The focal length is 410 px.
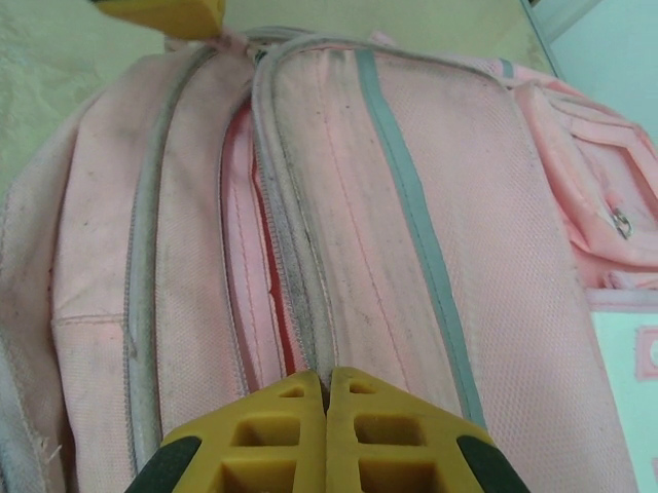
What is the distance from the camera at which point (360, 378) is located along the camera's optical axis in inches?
3.34

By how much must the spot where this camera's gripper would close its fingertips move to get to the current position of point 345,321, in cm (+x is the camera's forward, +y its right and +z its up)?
(2.5, 0.5, 1.1)

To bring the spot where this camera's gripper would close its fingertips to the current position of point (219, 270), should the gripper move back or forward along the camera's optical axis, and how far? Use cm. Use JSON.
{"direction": "forward", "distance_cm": 3.4}

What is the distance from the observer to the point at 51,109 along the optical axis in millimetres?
218

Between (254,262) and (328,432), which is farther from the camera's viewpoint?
(254,262)

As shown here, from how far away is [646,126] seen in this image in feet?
1.42

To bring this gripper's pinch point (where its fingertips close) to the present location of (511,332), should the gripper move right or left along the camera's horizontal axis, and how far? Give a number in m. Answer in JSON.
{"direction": "right", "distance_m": 0.066}

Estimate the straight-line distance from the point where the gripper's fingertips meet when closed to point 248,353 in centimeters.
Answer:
3.7

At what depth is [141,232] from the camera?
4.92 inches

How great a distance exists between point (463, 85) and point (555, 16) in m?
0.47

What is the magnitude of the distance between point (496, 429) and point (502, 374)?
0.060 ft

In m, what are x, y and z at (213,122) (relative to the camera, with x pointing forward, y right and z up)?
(0.149, -0.042, 0.045)

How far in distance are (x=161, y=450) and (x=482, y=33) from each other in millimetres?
475

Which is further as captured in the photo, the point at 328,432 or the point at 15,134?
the point at 15,134

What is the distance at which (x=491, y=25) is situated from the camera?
430mm

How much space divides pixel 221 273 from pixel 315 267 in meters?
0.03

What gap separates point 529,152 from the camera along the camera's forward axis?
7.07 inches

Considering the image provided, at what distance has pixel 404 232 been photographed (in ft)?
0.47

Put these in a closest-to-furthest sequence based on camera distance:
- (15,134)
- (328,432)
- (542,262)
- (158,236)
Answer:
(328,432)
(158,236)
(542,262)
(15,134)

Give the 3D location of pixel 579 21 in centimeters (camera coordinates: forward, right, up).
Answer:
(50.0, 31.5, 27.8)

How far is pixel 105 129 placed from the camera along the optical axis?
0.15 m

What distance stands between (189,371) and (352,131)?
0.323 ft

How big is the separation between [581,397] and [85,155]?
0.20 meters

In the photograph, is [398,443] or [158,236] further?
[158,236]

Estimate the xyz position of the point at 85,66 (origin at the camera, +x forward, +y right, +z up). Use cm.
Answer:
(23.4, -14.1, 10.4)

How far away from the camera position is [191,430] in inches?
2.60

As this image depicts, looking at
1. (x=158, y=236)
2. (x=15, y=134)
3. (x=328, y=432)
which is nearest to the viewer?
(x=328, y=432)
